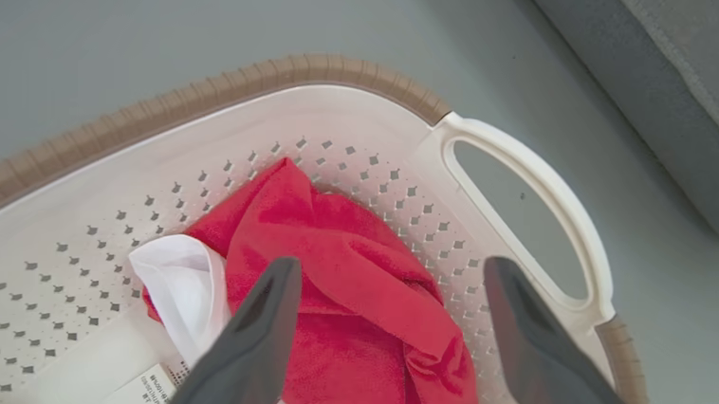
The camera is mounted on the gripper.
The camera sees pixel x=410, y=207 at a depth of 230 millimetres.
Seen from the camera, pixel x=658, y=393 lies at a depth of 366 millimetres.
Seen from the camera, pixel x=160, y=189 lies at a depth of 191 millimetres.
